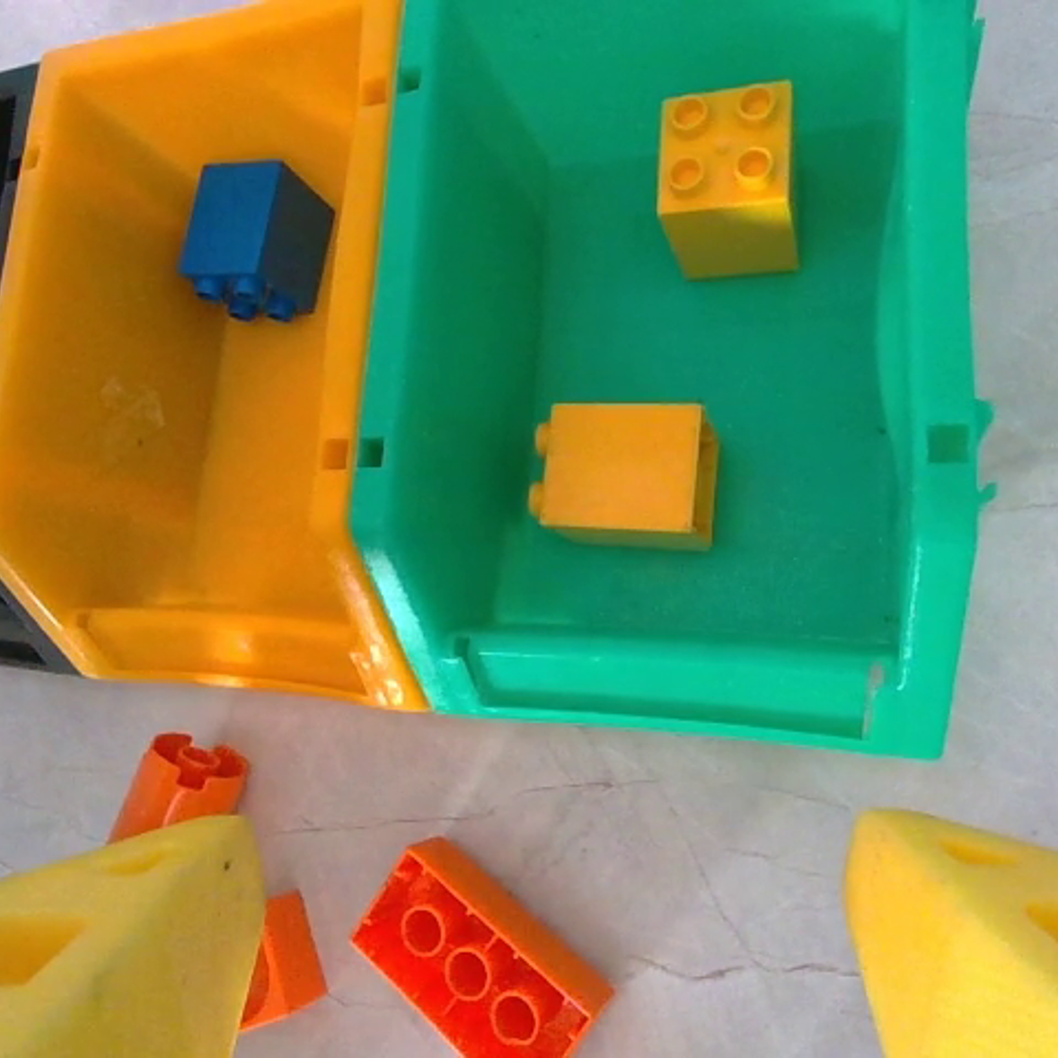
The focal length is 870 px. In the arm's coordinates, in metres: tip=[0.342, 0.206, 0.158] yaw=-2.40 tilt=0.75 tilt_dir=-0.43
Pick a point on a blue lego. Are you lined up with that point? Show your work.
Blue lego: pixel (261, 225)
Going straight down, the gripper lands at: (739, 778)
Offset right in the picture ≈ -0.130 m
Offset up in the picture ≈ 0.166 m
Picture right, in the arm's axes = (cos(yaw), sin(yaw)) = (cos(-2.40), sin(-2.40)) = (-0.737, -0.675)
Picture up, in the arm's axes = (-sin(yaw), cos(yaw)) = (0.675, -0.737)
Move = offset right × picture right + offset up × picture up = -0.130 × (-0.737, -0.675) + 0.166 × (0.675, -0.737) = (0.208, -0.035) m
Goal = tip + move = (0.342, 0.206) + (0.208, -0.035) = (0.550, 0.171) m
Distance to move = √(0.208² + (-0.035)²) = 0.211 m
Lined up (within 0.02 m)? 0.211 ≥ 0.02, so no
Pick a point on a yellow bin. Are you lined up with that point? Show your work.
Yellow bin: pixel (157, 497)
Going straight down, the gripper lands at: (739, 778)
Offset right in the picture ≈ -0.176 m
Offset up in the picture ≈ 0.086 m
Picture right, in the arm's axes = (cos(yaw), sin(yaw)) = (cos(-2.40), sin(-2.40)) = (-0.737, -0.675)
Picture up, in the arm's axes = (-sin(yaw), cos(yaw)) = (0.675, -0.737)
Move = offset right × picture right + offset up × picture up = -0.176 × (-0.737, -0.675) + 0.086 × (0.675, -0.737) = (0.188, 0.055) m
Goal = tip + move = (0.342, 0.206) + (0.188, 0.055) = (0.530, 0.261) m
Distance to move = √(0.188² + 0.055²) = 0.196 m
Lined up (within 0.02 m)? 0.196 ≥ 0.02, so no
